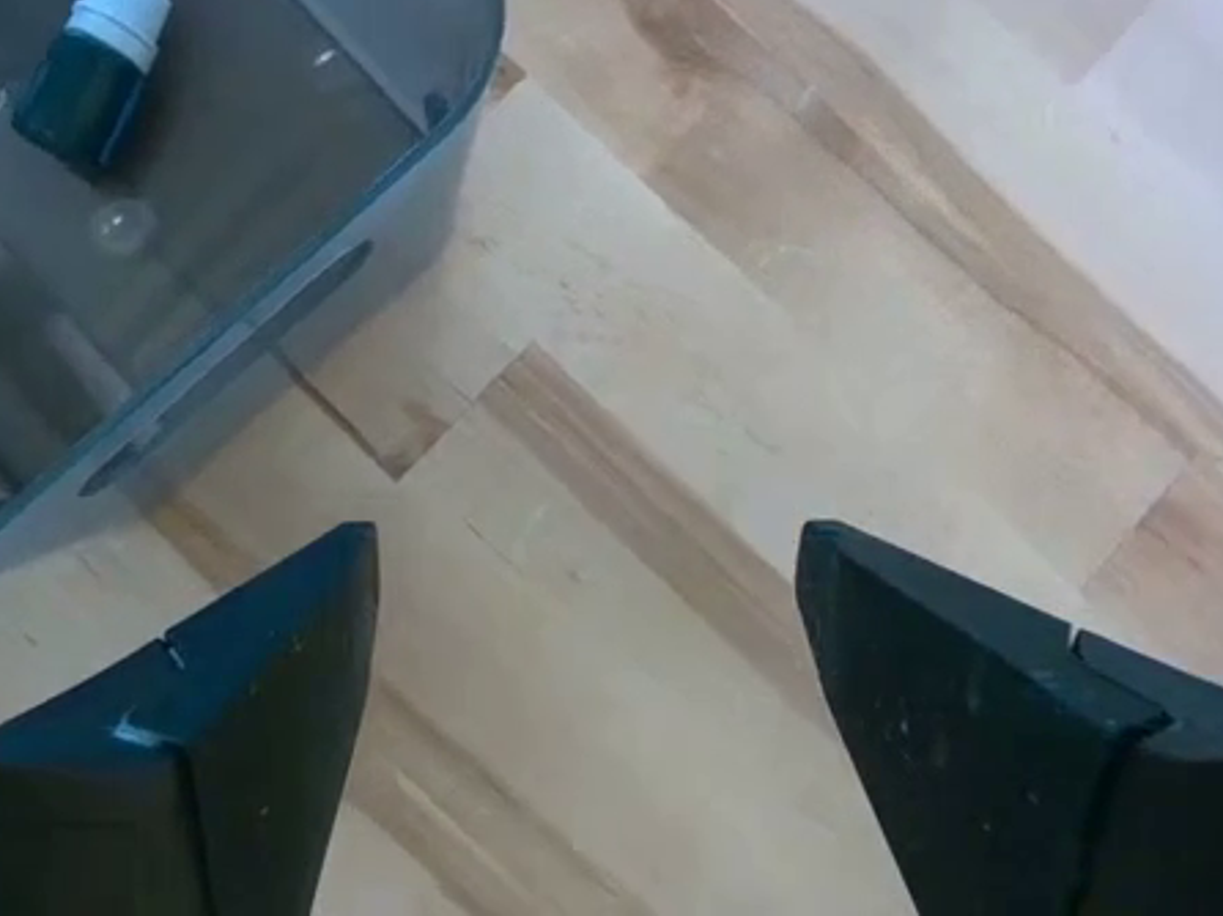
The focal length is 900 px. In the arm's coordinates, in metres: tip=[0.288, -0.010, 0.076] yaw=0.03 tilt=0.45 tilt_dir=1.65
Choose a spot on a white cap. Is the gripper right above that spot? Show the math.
White cap: pixel (124, 6)
Where the gripper would land: (584, 546)
Gap right in the picture ~ -0.097 m
Gap up in the picture ~ 0.113 m
Picture right, in the arm's axes = (cos(yaw), sin(yaw)) = (cos(0.03), sin(0.03)) = (1.000, 0.030)
Picture up, in the arm's axes = (-sin(yaw), cos(yaw)) = (-0.030, 1.000)
Move = gap right * picture right + gap up * picture up = -0.097 * (1.000, 0.030) + 0.113 * (-0.030, 1.000) = (-0.100, 0.110) m
New position = tip + move = (0.288, -0.010) + (-0.100, 0.110) = (0.188, 0.100) m
Distance to move = sqrt((-0.100)**2 + 0.110**2) = 0.149 m
Lined up (within 0.02 m)? 0.149 >= 0.02, so no
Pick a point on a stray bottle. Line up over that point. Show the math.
Stray bottle: pixel (86, 83)
Where the gripper would land: (584, 546)
Gap right in the picture ~ -0.103 m
Gap up in the picture ~ 0.095 m
Picture right, in the arm's axes = (cos(yaw), sin(yaw)) = (cos(0.03), sin(0.03)) = (1.000, 0.030)
Picture up, in the arm's axes = (-sin(yaw), cos(yaw)) = (-0.030, 1.000)
Move = gap right * picture right + gap up * picture up = -0.103 * (1.000, 0.030) + 0.095 * (-0.030, 1.000) = (-0.106, 0.092) m
New position = tip + move = (0.288, -0.010) + (-0.106, 0.092) = (0.182, 0.082) m
Distance to move = sqrt((-0.106)**2 + 0.092**2) = 0.140 m
Lined up before moving (within 0.02 m)? 0.140 >= 0.02, so no
